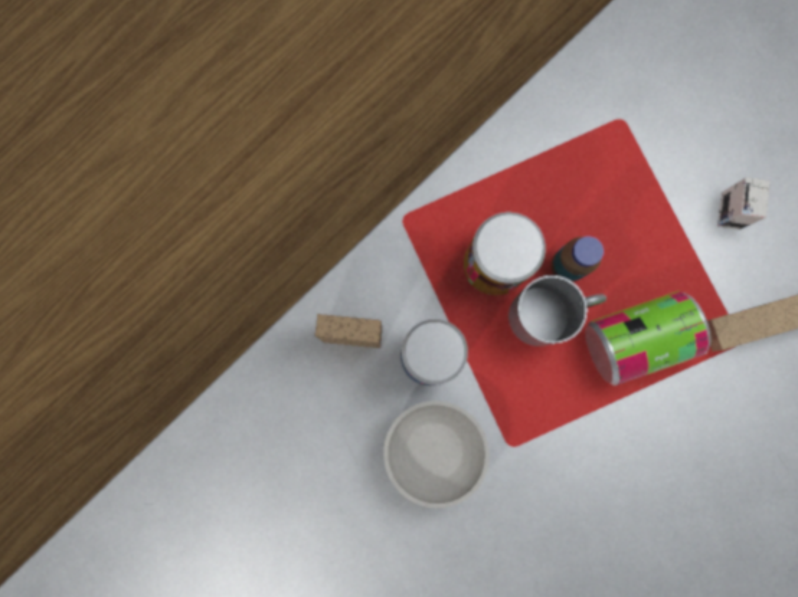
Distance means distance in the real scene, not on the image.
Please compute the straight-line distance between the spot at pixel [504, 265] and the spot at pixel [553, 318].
5.4 in
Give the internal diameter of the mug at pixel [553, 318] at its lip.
2.7 in
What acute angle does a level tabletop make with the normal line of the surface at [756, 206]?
90°
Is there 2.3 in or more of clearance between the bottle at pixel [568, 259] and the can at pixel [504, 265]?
no
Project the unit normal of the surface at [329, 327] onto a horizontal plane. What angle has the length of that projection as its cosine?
90°
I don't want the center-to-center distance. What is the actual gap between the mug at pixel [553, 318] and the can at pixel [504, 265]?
0.2 in
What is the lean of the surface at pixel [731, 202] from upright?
0°
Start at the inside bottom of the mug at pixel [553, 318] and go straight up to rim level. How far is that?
3.0 in
